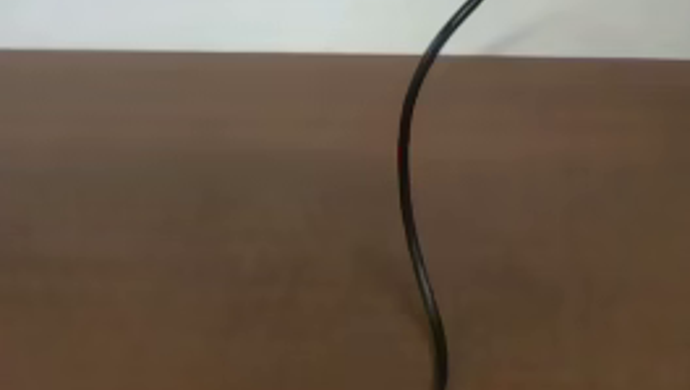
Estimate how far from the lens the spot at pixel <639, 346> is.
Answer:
13.6 inches
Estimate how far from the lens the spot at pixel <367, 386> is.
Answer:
13.6 inches
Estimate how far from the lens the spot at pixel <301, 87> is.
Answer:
23.4 inches
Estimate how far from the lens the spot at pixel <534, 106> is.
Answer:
21.4 inches
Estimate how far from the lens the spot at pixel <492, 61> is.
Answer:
23.8 inches
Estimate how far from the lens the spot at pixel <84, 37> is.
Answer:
26.6 inches
